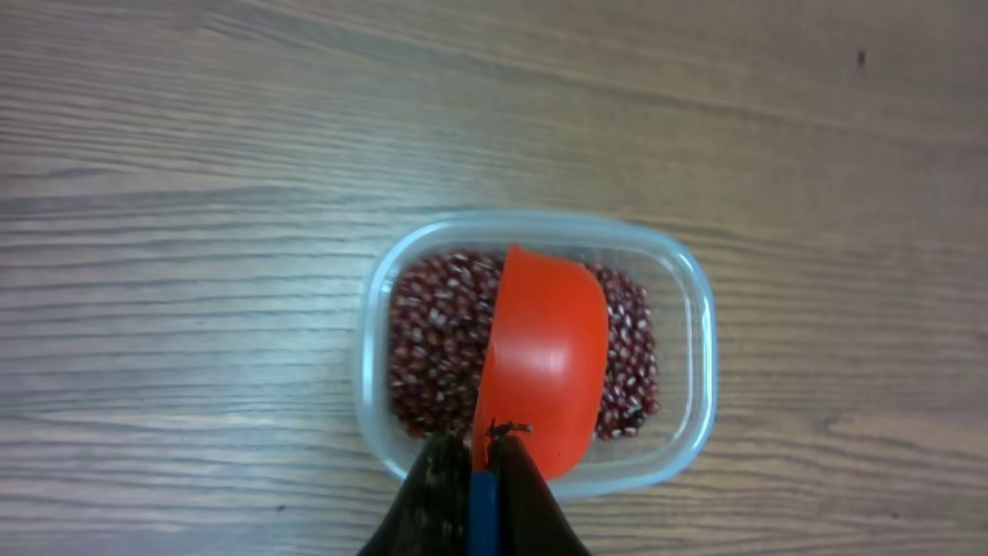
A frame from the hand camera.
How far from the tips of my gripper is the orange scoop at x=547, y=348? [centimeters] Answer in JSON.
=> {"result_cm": 3.3}
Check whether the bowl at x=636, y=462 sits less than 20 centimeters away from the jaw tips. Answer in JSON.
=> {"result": true}
